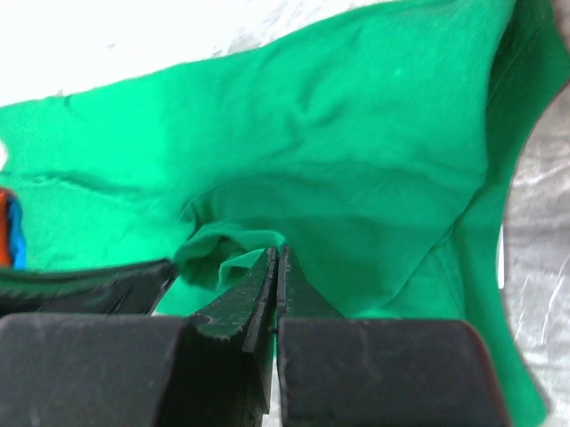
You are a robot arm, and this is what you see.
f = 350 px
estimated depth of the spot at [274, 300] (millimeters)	95
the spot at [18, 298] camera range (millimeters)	178
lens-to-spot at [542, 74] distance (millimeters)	141
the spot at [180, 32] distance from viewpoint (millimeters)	254
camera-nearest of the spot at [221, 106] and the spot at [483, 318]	spot at [483, 318]
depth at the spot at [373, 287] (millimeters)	190
